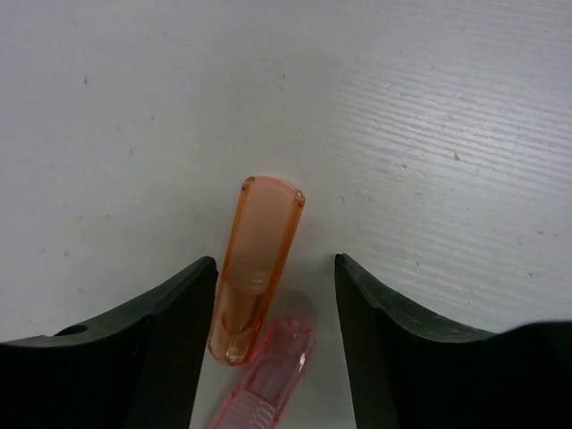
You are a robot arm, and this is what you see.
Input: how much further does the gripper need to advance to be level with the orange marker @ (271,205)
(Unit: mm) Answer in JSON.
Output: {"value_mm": 15}
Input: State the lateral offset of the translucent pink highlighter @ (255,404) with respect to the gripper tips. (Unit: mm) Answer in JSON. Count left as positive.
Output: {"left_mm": 10}
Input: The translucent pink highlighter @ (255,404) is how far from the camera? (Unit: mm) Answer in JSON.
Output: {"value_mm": 156}
